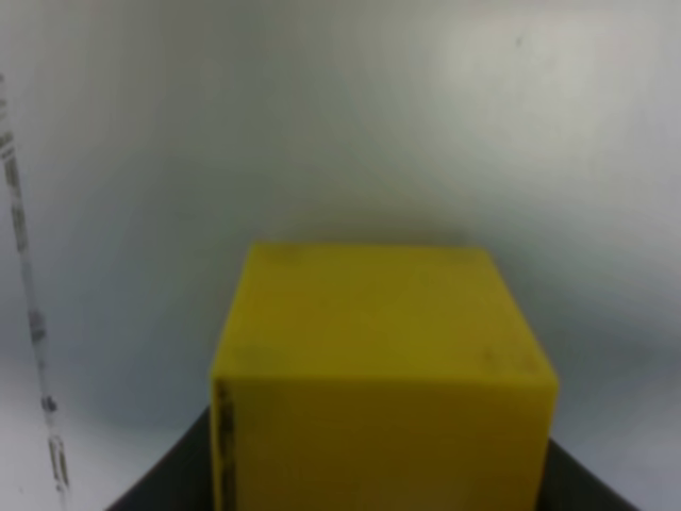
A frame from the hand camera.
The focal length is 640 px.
Which is closer to the camera if you compare the yellow block at (383, 373) and the spot at pixel (97, 26)?
A: the yellow block at (383, 373) B: the spot at pixel (97, 26)

A

Tell me if the spot at pixel (485, 351) is farther away than the spot at pixel (269, 203).
A: Yes B: No

B

Depth of the spot at pixel (85, 21) from the viewer?
A: 4.3cm B: 6.7cm C: 10.5cm

C

Distance, the spot at pixel (269, 203) to the yellow block at (383, 373)?
A: 13.4cm B: 8.2cm C: 5.0cm

C

